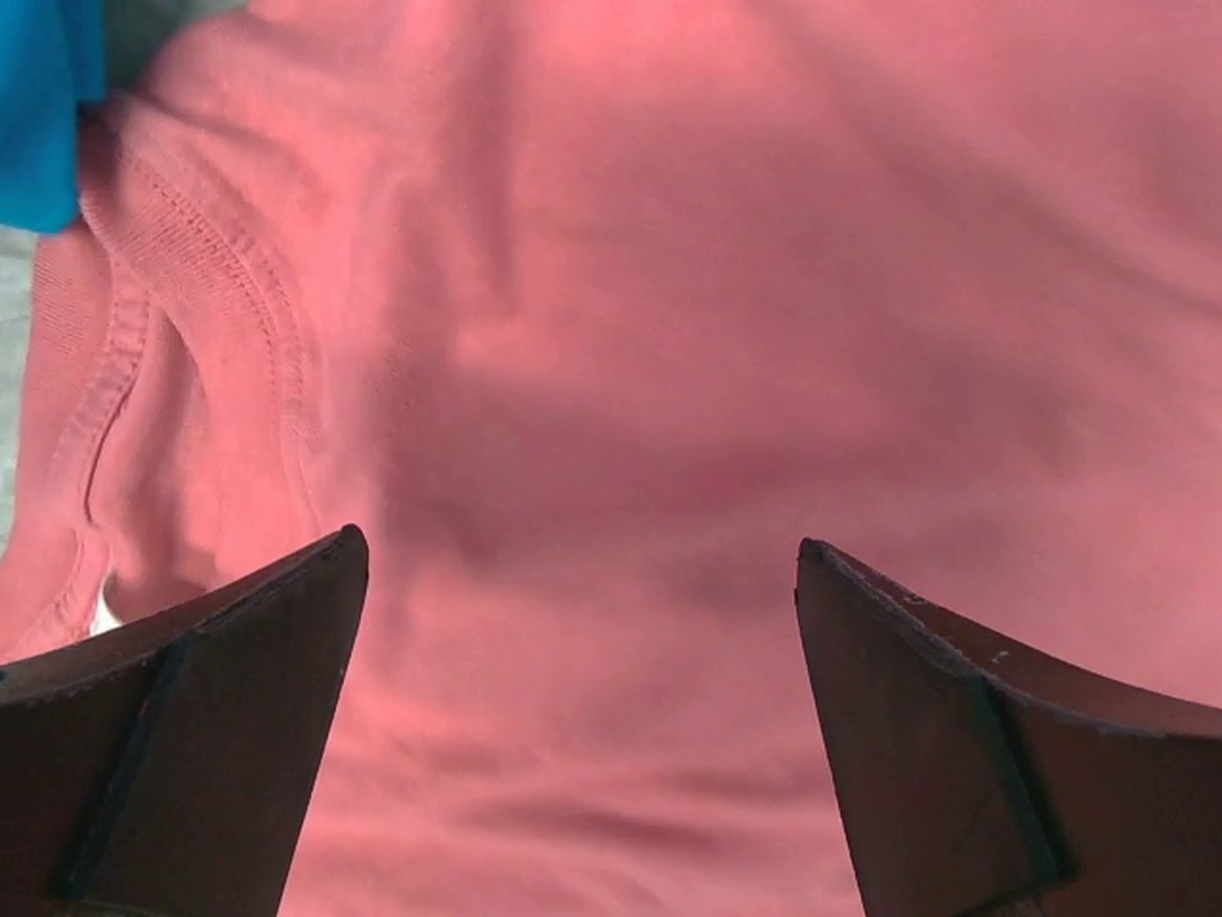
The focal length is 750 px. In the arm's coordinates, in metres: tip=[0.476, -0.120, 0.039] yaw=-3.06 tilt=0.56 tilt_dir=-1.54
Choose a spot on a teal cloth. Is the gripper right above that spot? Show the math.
Teal cloth: pixel (52, 48)
Spot straight below the gripper: (580, 509)
Offset right in the image ≈ -0.078 m
Offset up in the image ≈ 0.088 m
Image right, in the arm's axes = (cos(yaw), sin(yaw)) = (cos(-3.06), sin(-3.06)) = (-0.997, -0.082)
Image up, in the arm's axes = (-sin(yaw), cos(yaw)) = (0.082, -0.997)
Move = offset right × image right + offset up × image up = -0.078 × (-0.997, -0.082) + 0.088 × (0.082, -0.997) = (0.085, -0.081) m
Goal = tip + move = (0.476, -0.120) + (0.085, -0.081) = (0.561, -0.201) m
Length of the move = √(0.085² + (-0.081)²) = 0.117 m
Lined up (within 0.02 m)? 0.117 ≥ 0.02, so no
